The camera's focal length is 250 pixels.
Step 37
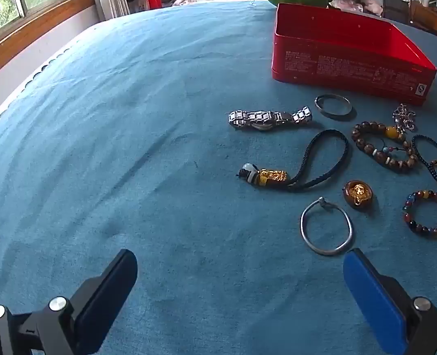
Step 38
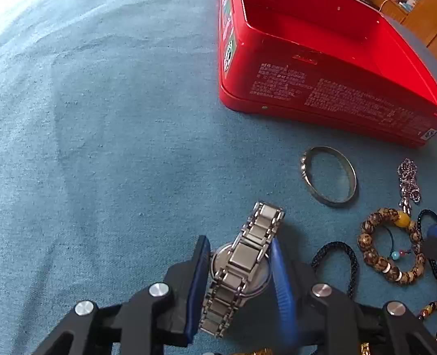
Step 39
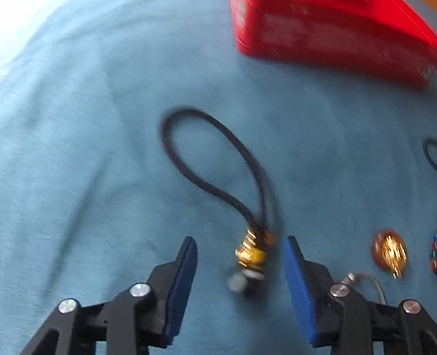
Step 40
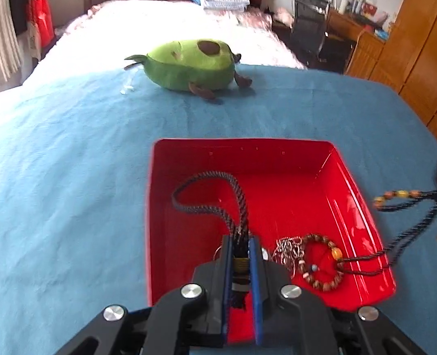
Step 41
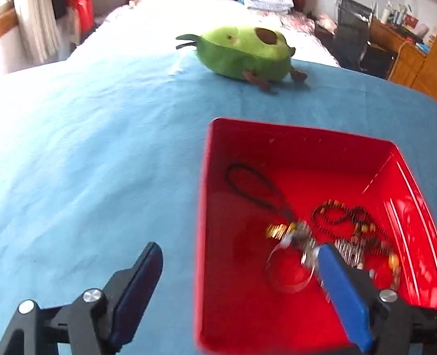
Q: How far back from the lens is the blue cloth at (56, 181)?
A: Depth: 28.1 cm.
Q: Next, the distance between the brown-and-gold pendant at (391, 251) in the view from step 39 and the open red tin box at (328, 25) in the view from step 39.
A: Approximately 18.8 cm.
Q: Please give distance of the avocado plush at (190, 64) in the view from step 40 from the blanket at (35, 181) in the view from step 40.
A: Around 33.4 cm, point to point.
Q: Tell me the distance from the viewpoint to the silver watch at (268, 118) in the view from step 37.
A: Estimated at 26.3 cm.
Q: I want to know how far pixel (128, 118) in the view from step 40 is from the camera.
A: The camera is 42.0 cm from pixel (128, 118) in the view from step 40.
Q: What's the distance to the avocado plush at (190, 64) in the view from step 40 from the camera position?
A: Its depth is about 42.9 cm.
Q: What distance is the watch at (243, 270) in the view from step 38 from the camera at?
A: 11.0 cm from the camera.
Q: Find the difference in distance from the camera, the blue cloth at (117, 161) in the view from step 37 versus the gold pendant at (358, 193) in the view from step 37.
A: Roughly 6.7 cm farther from the camera.
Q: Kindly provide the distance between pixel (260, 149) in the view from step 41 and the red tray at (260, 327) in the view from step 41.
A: That's roughly 20.0 cm.
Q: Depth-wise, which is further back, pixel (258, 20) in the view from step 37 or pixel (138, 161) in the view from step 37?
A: The more distant is pixel (258, 20) in the view from step 37.
